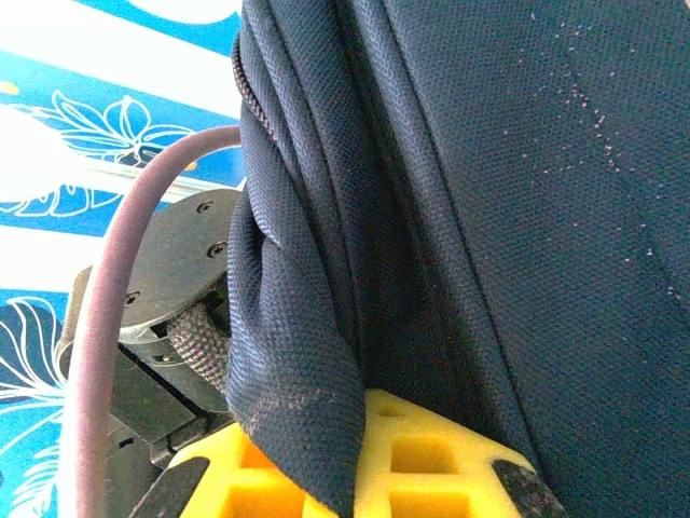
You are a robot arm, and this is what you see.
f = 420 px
Operator: please estimate depth for the spot at (110, 118)
Give it in inches.
Robot: I'd say 26.9 inches.
Operator: Depth to the spot at (382, 31), please. Give it in inches.
Robot: The spot at (382, 31) sits about 2.8 inches away.
Operator: distance from camera to the spot at (265, 126)? Give it in inches.
Robot: About 3.2 inches from the camera.
